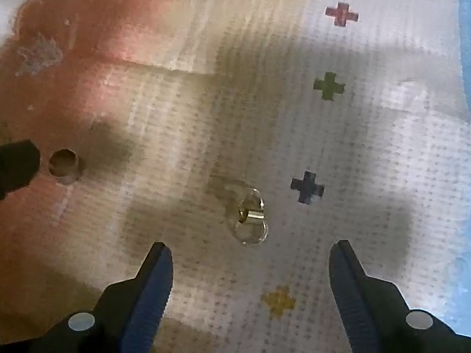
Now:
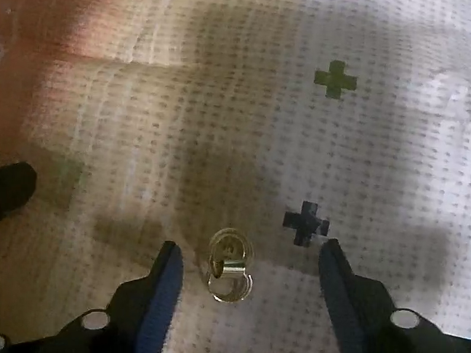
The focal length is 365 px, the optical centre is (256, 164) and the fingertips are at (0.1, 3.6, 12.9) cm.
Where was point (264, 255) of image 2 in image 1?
[276, 210]
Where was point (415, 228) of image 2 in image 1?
[388, 192]
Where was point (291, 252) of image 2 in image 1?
[297, 208]
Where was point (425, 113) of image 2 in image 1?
[394, 110]
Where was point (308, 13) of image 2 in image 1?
[310, 38]
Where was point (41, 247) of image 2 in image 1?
[98, 206]
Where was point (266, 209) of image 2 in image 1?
[278, 177]
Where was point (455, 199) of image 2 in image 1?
[418, 171]
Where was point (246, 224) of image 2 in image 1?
[263, 187]
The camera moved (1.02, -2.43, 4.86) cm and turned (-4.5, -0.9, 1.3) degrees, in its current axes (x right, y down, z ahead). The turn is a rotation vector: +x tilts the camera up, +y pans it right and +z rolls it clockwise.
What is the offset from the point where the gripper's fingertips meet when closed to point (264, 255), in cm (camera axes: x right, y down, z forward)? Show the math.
Match in image 1: (276, 210)
Lens distortion: small
Corrected for the turn = (276, 210) rotated by (4.5, 0.9, -1.3) degrees = (282, 181)
Parallax in y = 181 - 255 = -74 px
Pixels from centre = 181 - 164 = 17 px
Depth = (focal length * move down - pixels from centre * move ahead) / parallax = (365 * (-2.43) - 17 * 4.86) / (-74) = (-886.95 - 82.62) / (-74) = -969.57 / (-74) = 13.1 cm
Right of the camera = (x - centre x) * depth / focal length = (264 - 256) * 13.1 / 365 = 0.3 cm
Down from the camera = (y - centre y) * depth / focal length = (255 - 164) * 13.1 / 365 = 3.3 cm
Offset = (right, down, depth) - fingertips = (0.3, 3.3, 13.1) - (0.1, 3.6, 12.9) = (0.2, -0.3, 0.2) cm
Between the fingers? yes
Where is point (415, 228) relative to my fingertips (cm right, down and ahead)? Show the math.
Match in image 1: (388, 192)
Lens distortion: large, but it mostly cancels out here
Corrected for the turn = (388, 192) rotated by (4.5, 0.9, -1.3) degrees = (394, 160)
Parallax in y = 160 - 228 = -68 px
Pixels from centre = 160 - 164 = -4 px
Depth = (focal length * move down - pixels from centre * move ahead) / parallax = (365 * (-2.43) - (-4) * 4.86) / (-68) = (-886.95 - (-19.44)) / (-68) = -867.51 / (-68) = 12.8 cm
Right of the camera ~ 6.0 cm
Down from the camera ~ 2.4 cm
Offset = (right, down, depth) - fingertips = (6.0, 2.4, 12.8) - (0.1, 3.6, 12.9) = (5.9, -1.2, -0.1) cm
Between the fingers? no
